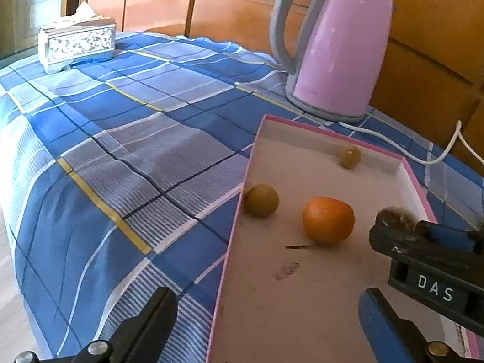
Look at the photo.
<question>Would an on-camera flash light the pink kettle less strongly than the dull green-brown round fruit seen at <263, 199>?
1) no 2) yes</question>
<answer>2)</answer>
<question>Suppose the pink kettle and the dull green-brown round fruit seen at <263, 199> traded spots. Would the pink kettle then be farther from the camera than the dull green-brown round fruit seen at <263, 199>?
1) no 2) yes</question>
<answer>1)</answer>
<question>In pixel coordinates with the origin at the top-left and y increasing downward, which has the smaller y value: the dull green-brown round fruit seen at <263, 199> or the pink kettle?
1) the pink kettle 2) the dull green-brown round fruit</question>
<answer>1)</answer>
